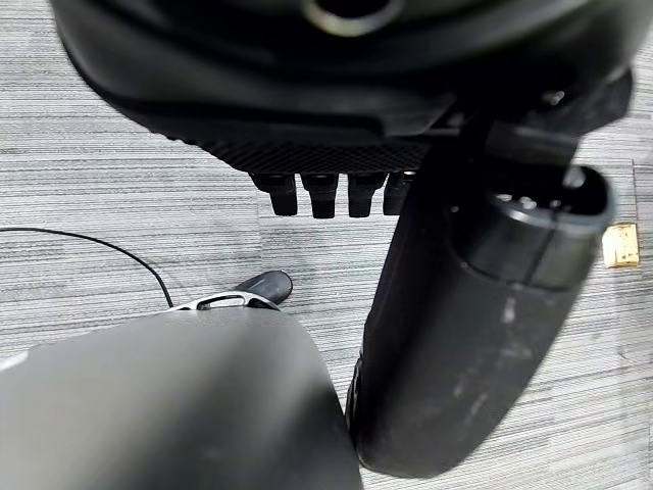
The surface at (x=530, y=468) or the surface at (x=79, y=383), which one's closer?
The surface at (x=79, y=383) is nearer.

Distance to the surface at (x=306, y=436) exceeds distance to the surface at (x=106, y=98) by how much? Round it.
The surface at (x=306, y=436) is farther by 2 cm.

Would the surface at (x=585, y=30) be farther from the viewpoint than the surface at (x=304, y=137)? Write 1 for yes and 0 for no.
0

